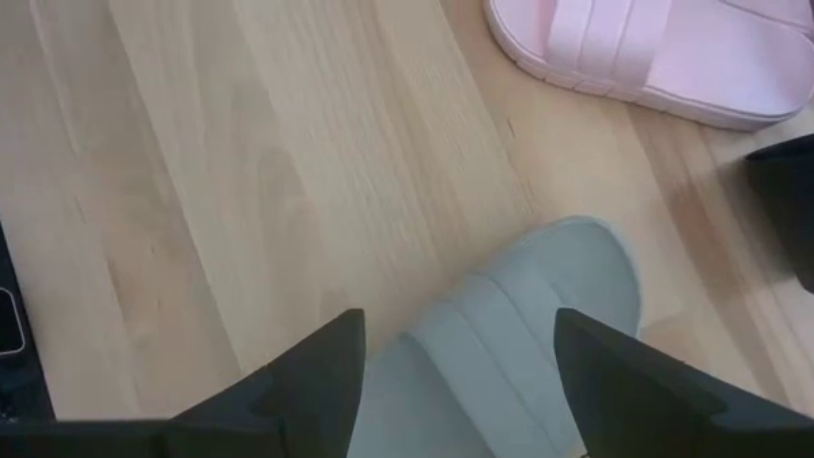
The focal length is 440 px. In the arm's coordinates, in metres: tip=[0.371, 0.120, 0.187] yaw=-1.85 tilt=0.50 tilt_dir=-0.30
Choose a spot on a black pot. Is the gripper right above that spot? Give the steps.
Black pot: at (803, 170)
Where the gripper would land: (443, 315)
Error right in the image ≈ 0.227 m
Error up in the image ≈ 0.089 m
Image right, in the arm's axes = (cos(yaw), sin(yaw)) = (cos(-1.85), sin(-1.85)) = (-0.276, -0.961)
Image up, in the arm's axes = (-sin(yaw), cos(yaw)) = (0.961, -0.276)
Move = error right * image right + error up * image up = 0.227 * (-0.276, -0.961) + 0.089 * (0.961, -0.276) = (0.023, -0.243) m
Target = tip + move = (0.371, 0.120) + (0.023, -0.243) = (0.394, -0.123) m
Length of the move = sqrt(0.023^2 + (-0.243)^2) = 0.244 m
Lined up (within 0.02 m)? 0.244 >= 0.02, so no
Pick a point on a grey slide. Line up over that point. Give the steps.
Grey slide: at (438, 405)
Where the gripper would land: (443, 315)
Error right in the image ≈ -0.001 m
Error up in the image ≈ -0.046 m
Image right, in the arm's axes = (cos(yaw), sin(yaw)) = (cos(-1.85), sin(-1.85)) = (-0.276, -0.961)
Image up, in the arm's axes = (-sin(yaw), cos(yaw)) = (0.961, -0.276)
Move = error right * image right + error up * image up = -0.001 * (-0.276, -0.961) + (-0.046) * (0.961, -0.276) = (-0.044, 0.014) m
Target = tip + move = (0.371, 0.120) + (-0.044, 0.014) = (0.327, 0.134) m
Length of the move = sqrt((-0.044)^2 + 0.014^2) = 0.046 m
Lined up before moving (within 0.02 m)? 0.046 >= 0.02, so no
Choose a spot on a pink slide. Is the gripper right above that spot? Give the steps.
Pink slide: at (692, 59)
Where the gripper would land: (443, 315)
Error right in the image ≈ 0.186 m
Error up in the image ≈ 0.183 m
Image right, in the arm's axes = (cos(yaw), sin(yaw)) = (cos(-1.85), sin(-1.85)) = (-0.276, -0.961)
Image up, in the arm's axes = (-sin(yaw), cos(yaw)) = (0.961, -0.276)
Move = error right * image right + error up * image up = 0.186 * (-0.276, -0.961) + 0.183 * (0.961, -0.276) = (0.125, -0.229) m
Target = tip + move = (0.371, 0.120) + (0.125, -0.229) = (0.496, -0.109) m
Length of the move = sqrt(0.125^2 + (-0.229)^2) = 0.261 m
Lined up (within 0.02 m)? 0.261 >= 0.02, so no
